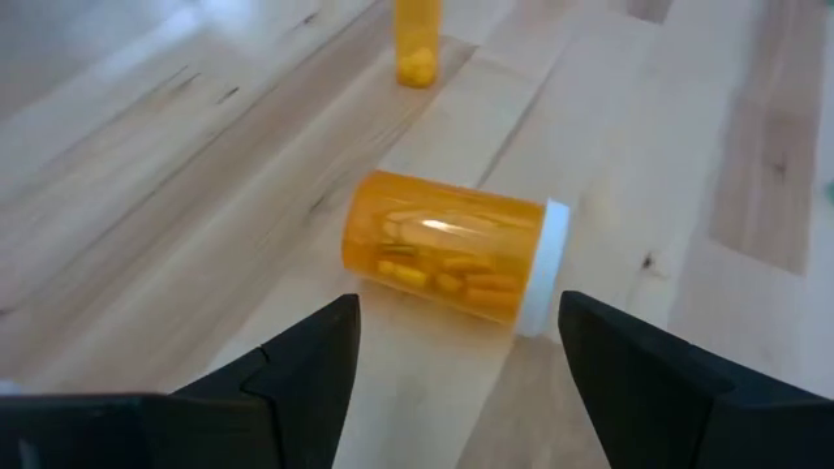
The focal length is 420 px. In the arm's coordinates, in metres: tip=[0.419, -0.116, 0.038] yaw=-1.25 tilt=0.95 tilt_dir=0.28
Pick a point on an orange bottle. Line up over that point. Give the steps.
Orange bottle: at (450, 254)
Going straight down, the gripper lands at: (444, 365)
Offset right in the picture ≈ -0.001 m
Offset up in the picture ≈ 0.023 m
Picture right, in the arm's axes = (cos(yaw), sin(yaw)) = (cos(-1.25), sin(-1.25)) = (0.315, -0.949)
Picture up, in the arm's axes = (-sin(yaw), cos(yaw)) = (0.949, 0.315)
Move = offset right · picture right + offset up · picture up = -0.001 · (0.315, -0.949) + 0.023 · (0.949, 0.315) = (0.022, 0.008) m
New position = tip + move = (0.419, -0.116) + (0.022, 0.008) = (0.441, -0.108) m
Length of the move = √(0.022² + 0.008²) = 0.023 m
Lined up before the move (within 0.02 m)? 0.023 ≥ 0.02, so no
